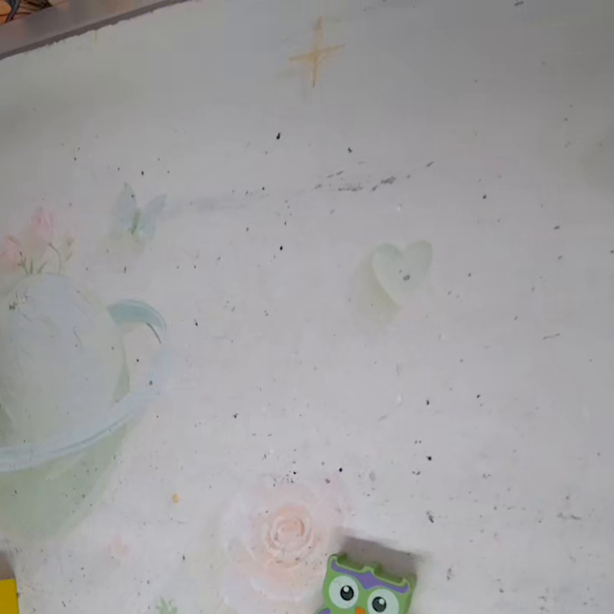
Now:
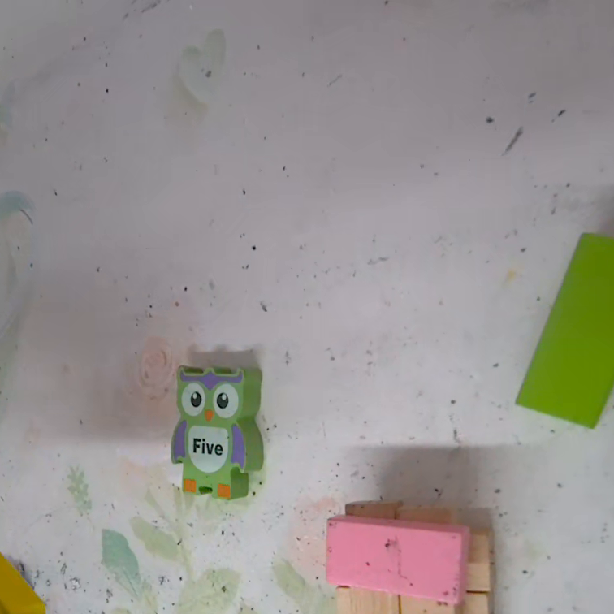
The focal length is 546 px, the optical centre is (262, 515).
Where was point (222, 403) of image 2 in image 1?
[378, 606]
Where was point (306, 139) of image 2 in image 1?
[509, 377]
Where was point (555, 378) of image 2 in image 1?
out of view
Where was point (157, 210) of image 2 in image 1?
[319, 382]
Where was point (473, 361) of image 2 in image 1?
out of view
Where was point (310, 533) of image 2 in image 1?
out of view
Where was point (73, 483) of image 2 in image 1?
out of view
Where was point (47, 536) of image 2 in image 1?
out of view
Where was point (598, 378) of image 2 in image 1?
out of view
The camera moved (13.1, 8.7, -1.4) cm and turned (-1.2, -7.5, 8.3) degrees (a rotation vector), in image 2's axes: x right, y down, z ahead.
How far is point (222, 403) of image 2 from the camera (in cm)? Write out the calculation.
Same point in image 1: (378, 606)
Lens distortion: small, but non-square pixels can throw off triangulation
Depth by eye ≈ 30.6 cm
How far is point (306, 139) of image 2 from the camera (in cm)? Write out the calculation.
Same point in image 1: (509, 377)
Lens distortion: small, but non-square pixels can throw off triangulation
Depth by eye ≈ 27.9 cm
